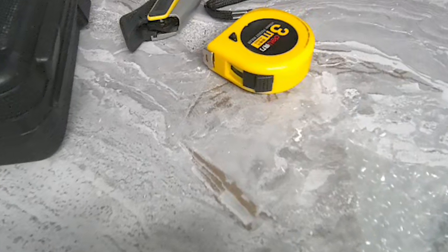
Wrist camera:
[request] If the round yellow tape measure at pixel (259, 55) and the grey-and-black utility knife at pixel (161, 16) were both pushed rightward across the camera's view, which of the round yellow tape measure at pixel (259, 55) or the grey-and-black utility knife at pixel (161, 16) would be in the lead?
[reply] the round yellow tape measure
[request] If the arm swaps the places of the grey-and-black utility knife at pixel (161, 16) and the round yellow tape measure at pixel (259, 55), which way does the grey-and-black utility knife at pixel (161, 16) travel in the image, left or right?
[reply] right
